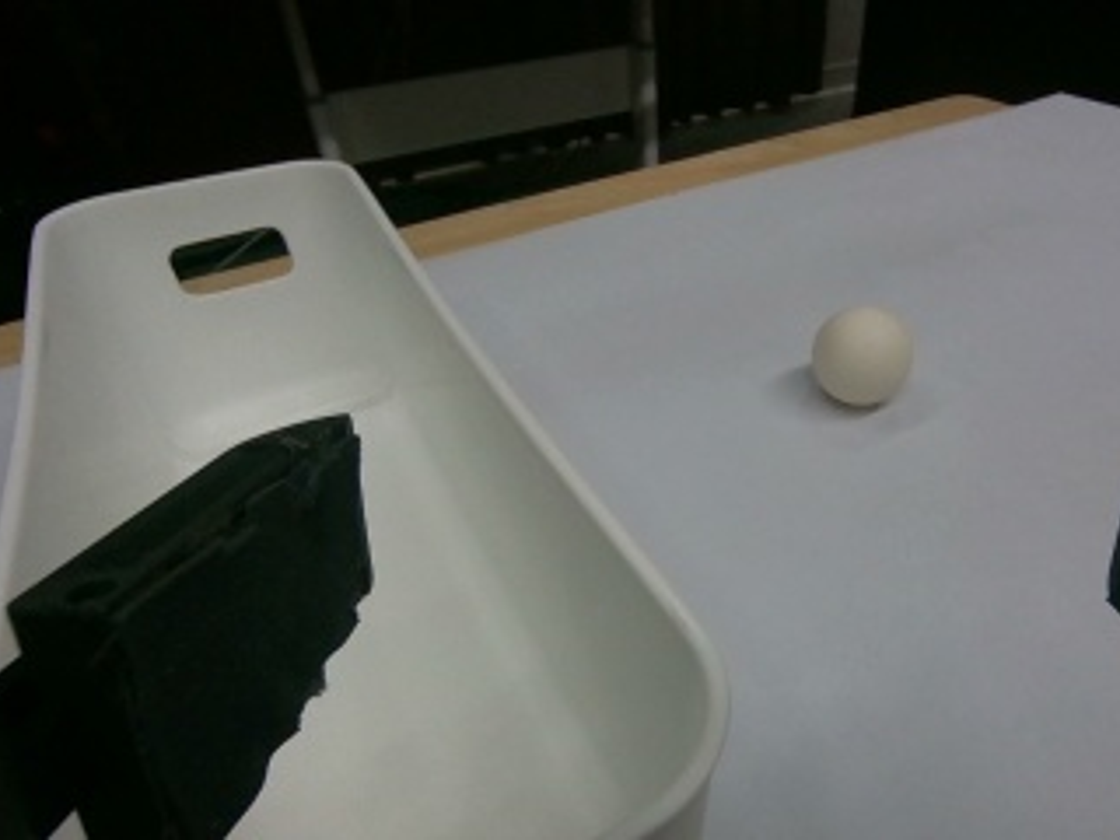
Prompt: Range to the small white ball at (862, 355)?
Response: 11.6 in

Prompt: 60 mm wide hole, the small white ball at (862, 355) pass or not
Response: Yep

